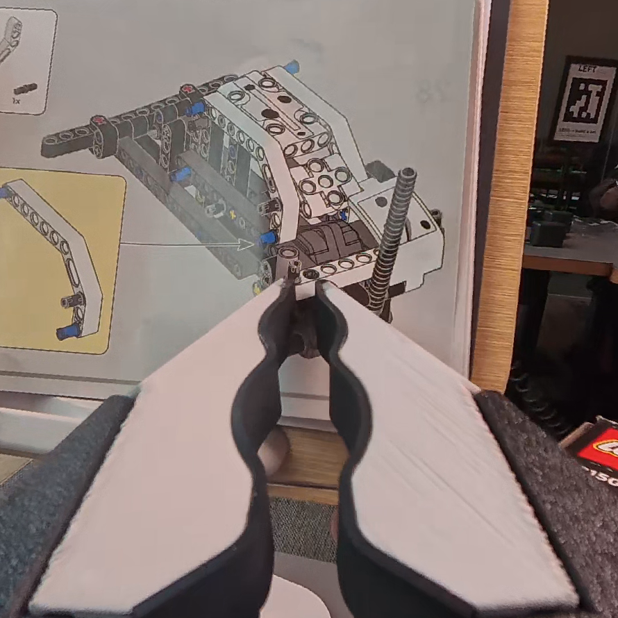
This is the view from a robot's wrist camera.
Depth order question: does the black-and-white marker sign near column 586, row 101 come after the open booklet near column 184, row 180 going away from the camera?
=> Yep.
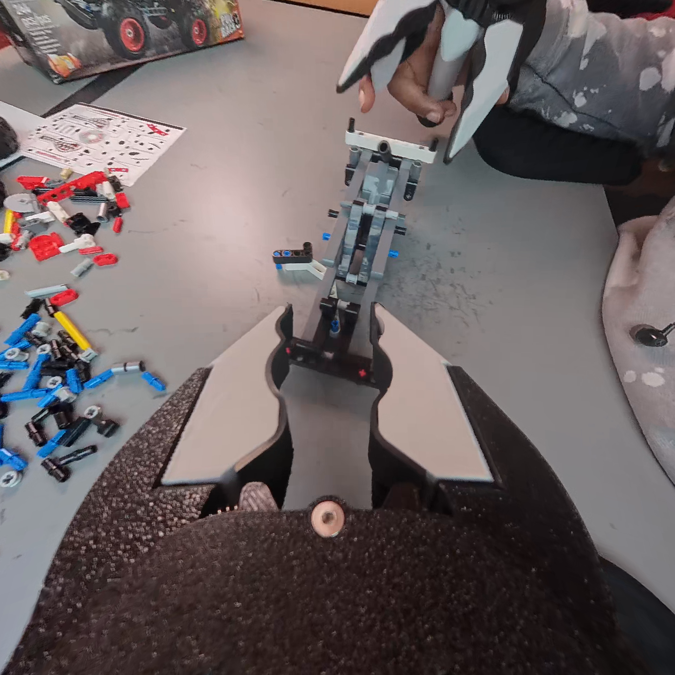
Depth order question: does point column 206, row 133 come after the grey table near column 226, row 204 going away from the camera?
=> Yep.
